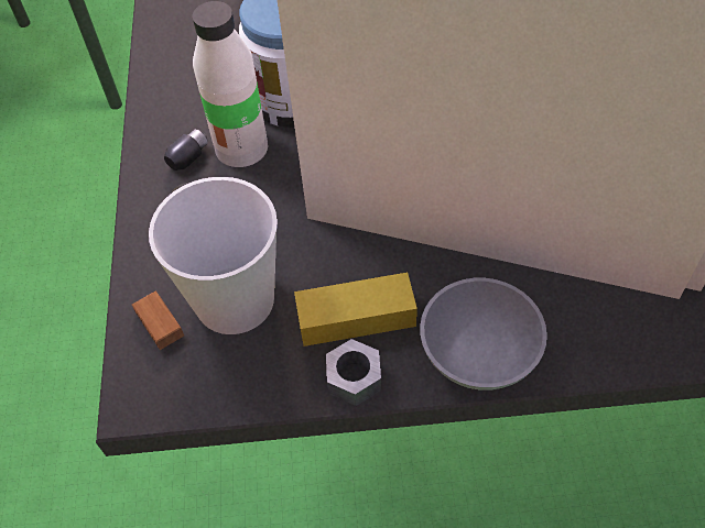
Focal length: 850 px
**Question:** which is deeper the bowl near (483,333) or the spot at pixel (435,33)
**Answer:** the bowl near (483,333)

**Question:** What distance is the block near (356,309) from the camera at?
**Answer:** 628 mm

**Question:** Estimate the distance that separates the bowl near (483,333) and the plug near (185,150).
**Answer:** 300 mm

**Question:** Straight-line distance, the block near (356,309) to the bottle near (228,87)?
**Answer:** 204 mm

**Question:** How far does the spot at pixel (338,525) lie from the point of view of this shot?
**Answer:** 1308 mm

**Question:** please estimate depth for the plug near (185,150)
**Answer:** 732 mm

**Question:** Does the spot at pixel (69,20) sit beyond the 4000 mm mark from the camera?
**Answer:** no

